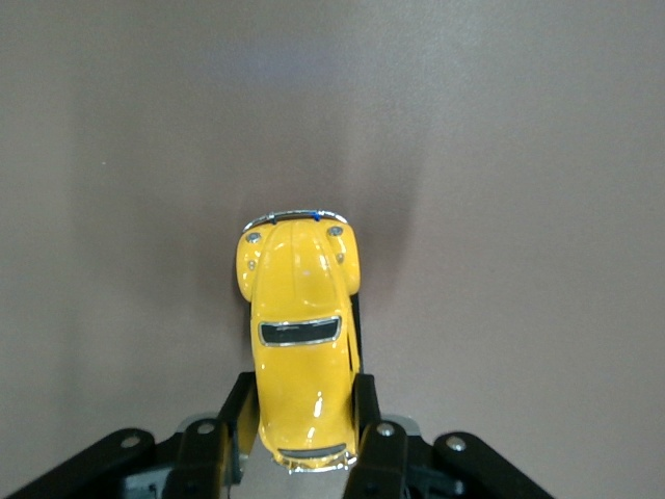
(1) does point (x=364, y=417) sit closer to the lens than point (x=193, y=183) does
A: No
B: Yes
Solution: B
(2) does point (x=100, y=409) sit closer to the lens than the yellow beetle car at (x=299, y=333) does
A: No
B: Yes
Solution: A
(3) does point (x=428, y=374) sit closer to the lens than point (x=265, y=255) does
A: No
B: Yes
Solution: A
(4) distance from camera to point (x=393, y=154)?
A: 3.8 inches
B: 6.2 inches
Solution: B
